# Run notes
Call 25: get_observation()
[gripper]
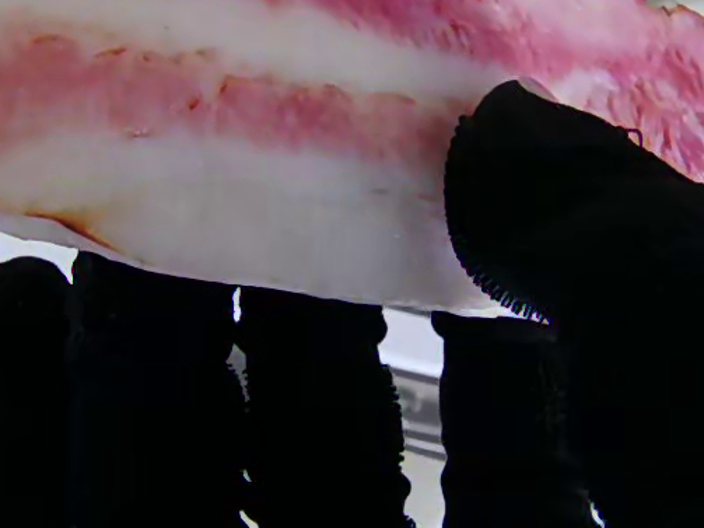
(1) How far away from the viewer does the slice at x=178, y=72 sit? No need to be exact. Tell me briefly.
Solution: Around 4 in.
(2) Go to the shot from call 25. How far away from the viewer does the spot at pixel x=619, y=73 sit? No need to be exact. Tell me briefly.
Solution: 5 in.
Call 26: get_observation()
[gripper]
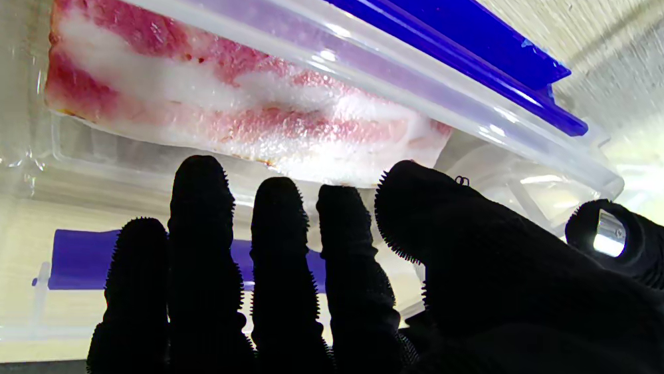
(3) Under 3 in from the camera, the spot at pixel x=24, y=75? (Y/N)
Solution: N.
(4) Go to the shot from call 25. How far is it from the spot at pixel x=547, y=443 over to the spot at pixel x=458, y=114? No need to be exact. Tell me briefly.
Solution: roughly 2 in
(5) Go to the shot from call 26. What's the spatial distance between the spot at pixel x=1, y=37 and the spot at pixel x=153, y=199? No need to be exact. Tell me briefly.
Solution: Looks like 4 in.
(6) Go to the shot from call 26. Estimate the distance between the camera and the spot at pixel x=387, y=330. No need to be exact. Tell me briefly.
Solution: The spot at pixel x=387, y=330 sits about 4 in away.
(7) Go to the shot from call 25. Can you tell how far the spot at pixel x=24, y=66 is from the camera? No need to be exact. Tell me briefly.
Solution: Estimated at 3 in.
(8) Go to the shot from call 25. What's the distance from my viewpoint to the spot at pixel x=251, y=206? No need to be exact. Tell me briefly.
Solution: 4 in.
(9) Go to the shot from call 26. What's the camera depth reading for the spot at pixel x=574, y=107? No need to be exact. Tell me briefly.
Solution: About 8 in.
